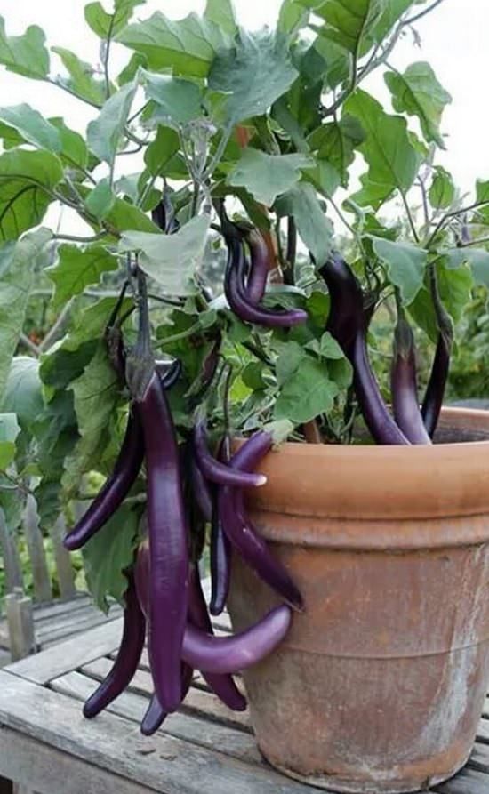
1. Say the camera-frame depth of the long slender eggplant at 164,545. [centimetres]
94.1 centimetres
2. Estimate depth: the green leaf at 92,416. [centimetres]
97.4 centimetres
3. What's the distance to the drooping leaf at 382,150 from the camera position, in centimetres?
105.8 centimetres
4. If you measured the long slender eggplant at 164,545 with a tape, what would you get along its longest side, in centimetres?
24.2 centimetres
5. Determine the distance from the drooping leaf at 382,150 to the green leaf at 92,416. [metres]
0.318 metres
